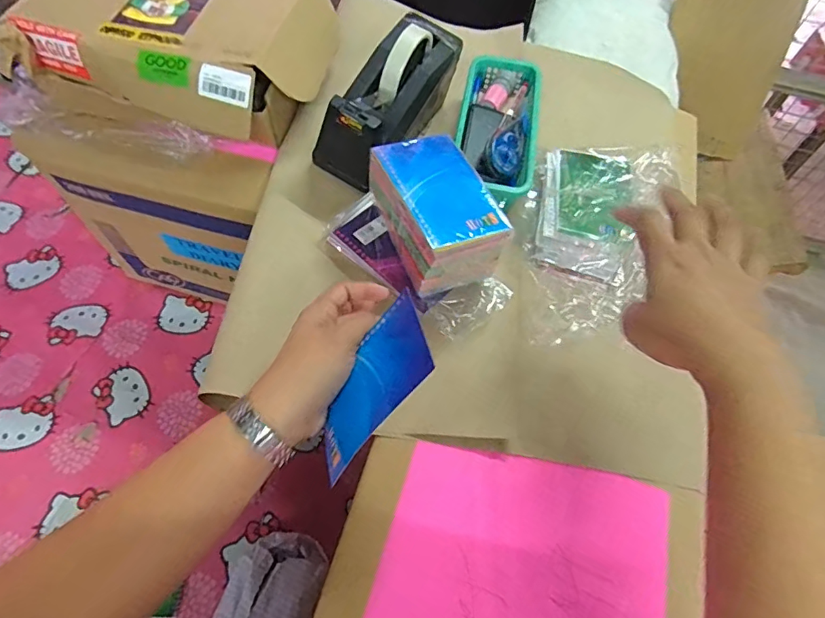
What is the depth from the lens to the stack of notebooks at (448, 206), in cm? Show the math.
Edge pixels: (412, 139), (476, 282)
Real size across the view ≈ 15.2 cm
Apparent size = sqrt((476 - 412)^2 + (282 - 139)^2) = 157 px
Focal length ≈ 490 px
Depth = focal length * real size / apparent size = 490 * 15.2 / 157 = 47.4 cm
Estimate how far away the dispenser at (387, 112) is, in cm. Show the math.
Edge pixels: (448, 31), (328, 172)
Real size across the view ≈ 20.8 cm
Apparent size = sqrt((448 - 328)^2 + (172 - 31)^2) = 185 px
Depth = focal length * real size / apparent size = 490 * 20.8 / 185 = 55.1 cm
